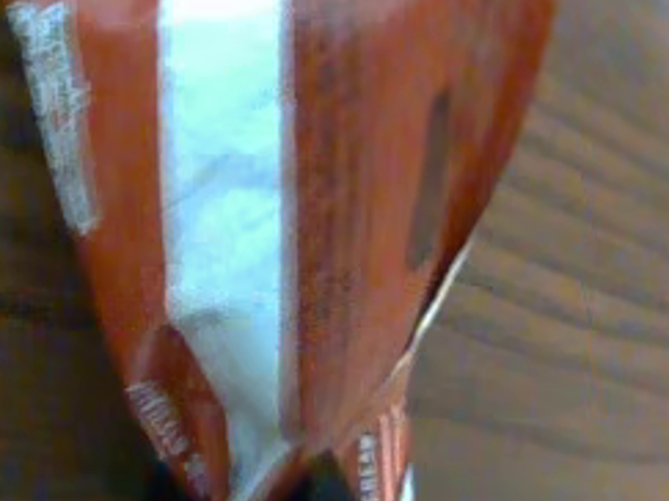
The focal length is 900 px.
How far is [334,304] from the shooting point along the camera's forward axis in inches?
3.10

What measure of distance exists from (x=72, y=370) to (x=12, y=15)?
35mm

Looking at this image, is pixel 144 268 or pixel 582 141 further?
pixel 582 141

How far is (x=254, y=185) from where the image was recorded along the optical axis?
74 mm

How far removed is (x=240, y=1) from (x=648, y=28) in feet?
0.26

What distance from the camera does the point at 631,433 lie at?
0.492ft

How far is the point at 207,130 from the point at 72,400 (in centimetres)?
3.2

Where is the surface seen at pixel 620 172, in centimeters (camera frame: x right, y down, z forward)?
(4.0, -1.1, 13.4)

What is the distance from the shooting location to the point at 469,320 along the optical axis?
120 mm

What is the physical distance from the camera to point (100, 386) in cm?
8.8

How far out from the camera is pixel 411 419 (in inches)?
4.59

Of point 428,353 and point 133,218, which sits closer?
point 133,218

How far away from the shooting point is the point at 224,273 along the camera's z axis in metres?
0.08

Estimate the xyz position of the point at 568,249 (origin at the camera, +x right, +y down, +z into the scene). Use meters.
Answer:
(0.032, 0.000, 0.130)

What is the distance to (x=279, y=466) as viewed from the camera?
8.0 centimetres

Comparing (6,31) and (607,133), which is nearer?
(6,31)

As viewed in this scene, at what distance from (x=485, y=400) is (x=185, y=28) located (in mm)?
74

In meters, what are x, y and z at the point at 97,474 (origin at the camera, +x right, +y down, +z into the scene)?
(-0.024, 0.023, 0.090)

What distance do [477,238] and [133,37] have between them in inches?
2.36

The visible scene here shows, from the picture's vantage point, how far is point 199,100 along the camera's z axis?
0.237 feet

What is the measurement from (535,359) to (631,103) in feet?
0.13
